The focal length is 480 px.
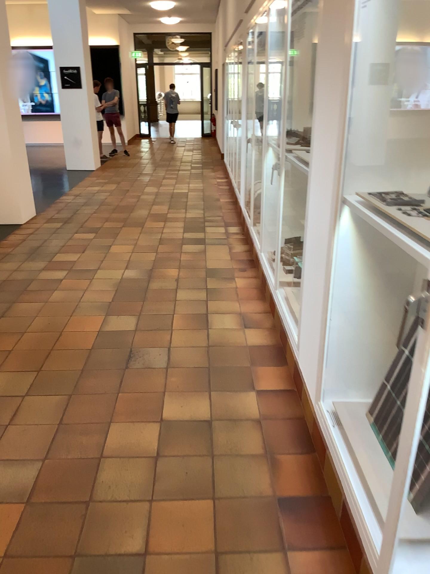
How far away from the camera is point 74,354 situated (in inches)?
120

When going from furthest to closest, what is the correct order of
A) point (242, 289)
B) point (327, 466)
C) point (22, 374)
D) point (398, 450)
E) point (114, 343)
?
point (242, 289), point (114, 343), point (22, 374), point (327, 466), point (398, 450)

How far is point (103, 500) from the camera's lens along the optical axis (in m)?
1.94

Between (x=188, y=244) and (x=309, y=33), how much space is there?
224 centimetres

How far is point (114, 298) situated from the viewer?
3.84 meters

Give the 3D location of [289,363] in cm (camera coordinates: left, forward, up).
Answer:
(-46, 293, -51)

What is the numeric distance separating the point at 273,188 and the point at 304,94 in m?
0.85

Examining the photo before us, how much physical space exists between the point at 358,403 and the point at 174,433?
882mm

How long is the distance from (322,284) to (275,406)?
807 mm

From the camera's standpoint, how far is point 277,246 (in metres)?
4.19

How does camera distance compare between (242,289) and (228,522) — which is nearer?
(228,522)

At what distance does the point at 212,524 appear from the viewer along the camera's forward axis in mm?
1823

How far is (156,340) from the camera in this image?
3.21 meters

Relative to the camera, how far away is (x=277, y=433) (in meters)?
2.33

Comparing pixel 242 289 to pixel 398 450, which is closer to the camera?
pixel 398 450

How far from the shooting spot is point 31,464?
2.13 m

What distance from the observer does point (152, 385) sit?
2705mm

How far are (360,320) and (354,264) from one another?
0.25 m

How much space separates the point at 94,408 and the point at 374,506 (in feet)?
4.80

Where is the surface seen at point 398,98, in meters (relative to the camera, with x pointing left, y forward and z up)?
(-0.67, 1.74, 0.66)

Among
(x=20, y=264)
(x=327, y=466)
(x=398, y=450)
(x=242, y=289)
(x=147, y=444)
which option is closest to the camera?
(x=398, y=450)

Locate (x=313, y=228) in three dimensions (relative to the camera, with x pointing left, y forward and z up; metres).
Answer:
(-0.43, 2.06, 0.22)

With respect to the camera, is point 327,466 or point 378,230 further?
point 327,466
